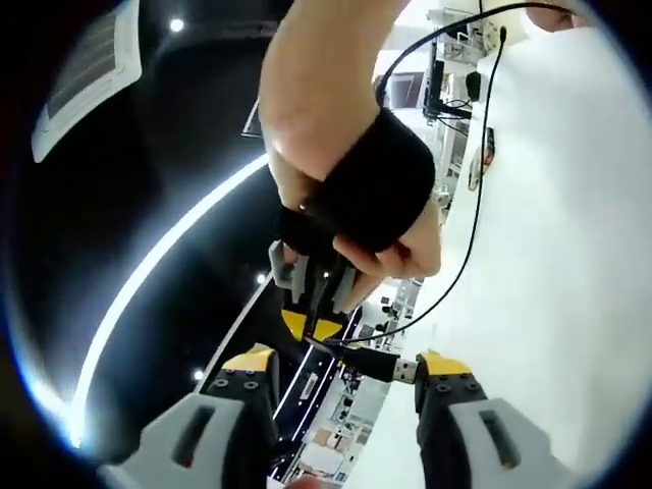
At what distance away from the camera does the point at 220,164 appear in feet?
6.56

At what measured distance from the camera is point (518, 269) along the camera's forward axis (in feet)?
0.51

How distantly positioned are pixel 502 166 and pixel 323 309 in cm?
31.1

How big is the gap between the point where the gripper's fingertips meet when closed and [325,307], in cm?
3.0

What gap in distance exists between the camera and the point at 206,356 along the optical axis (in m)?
2.27

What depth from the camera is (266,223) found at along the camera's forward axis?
118.78 inches

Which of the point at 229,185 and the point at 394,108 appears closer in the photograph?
the point at 394,108

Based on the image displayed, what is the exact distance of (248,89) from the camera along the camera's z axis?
188.4 cm

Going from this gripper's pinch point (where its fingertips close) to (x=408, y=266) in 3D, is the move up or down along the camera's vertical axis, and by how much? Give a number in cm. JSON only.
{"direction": "up", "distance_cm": 4.2}

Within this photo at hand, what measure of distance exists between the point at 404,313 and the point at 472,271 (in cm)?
258.9

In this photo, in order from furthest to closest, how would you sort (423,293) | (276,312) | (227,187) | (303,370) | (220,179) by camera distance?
(303,370), (276,312), (220,179), (227,187), (423,293)

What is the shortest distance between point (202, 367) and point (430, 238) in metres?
3.31

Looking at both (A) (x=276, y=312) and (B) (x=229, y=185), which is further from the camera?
(A) (x=276, y=312)

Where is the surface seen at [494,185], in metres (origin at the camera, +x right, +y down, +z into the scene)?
(0.241, -0.102, 0.266)

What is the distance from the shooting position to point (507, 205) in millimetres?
207

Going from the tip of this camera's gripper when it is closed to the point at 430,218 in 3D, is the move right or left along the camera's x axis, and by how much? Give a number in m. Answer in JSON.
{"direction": "right", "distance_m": 0.042}

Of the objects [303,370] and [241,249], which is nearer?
[241,249]

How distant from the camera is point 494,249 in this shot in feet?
0.76

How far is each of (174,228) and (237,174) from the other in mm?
821

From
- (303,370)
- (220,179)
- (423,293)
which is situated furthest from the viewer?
(303,370)

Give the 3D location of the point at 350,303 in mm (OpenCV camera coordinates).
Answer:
(6, 36, 142)

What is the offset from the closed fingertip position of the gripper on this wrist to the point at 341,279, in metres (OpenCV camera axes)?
(0.002, -0.031, 0.014)

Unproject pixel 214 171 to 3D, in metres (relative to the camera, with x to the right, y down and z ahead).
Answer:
(-1.410, -0.871, 1.956)

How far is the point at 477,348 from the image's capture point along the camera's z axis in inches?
7.63

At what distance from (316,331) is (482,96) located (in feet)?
1.99

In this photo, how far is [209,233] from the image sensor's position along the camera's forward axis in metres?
2.13

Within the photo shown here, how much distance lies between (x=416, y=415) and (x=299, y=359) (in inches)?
206.39
